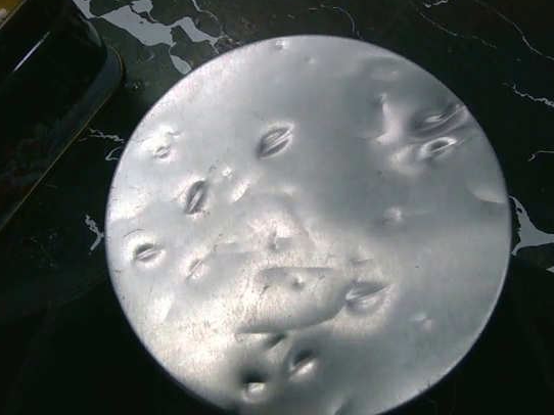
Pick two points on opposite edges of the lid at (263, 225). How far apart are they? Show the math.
Physical span ≈ 7.8 cm
Endpoints: (106, 225), (509, 225)
Apparent span = 509 − 106 = 403 px
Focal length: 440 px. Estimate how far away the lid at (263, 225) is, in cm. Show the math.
Depth = focal length × physical span ÷ apparent span = 440 × 7.8 ÷ 403 = 8.5 cm
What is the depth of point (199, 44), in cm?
17.3
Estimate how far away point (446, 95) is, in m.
0.097
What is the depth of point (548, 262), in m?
0.153
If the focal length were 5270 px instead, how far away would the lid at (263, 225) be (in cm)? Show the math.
Depth = focal length × physical span ÷ apparent span = 5270 × 7.8 ÷ 403 = 102.0 cm
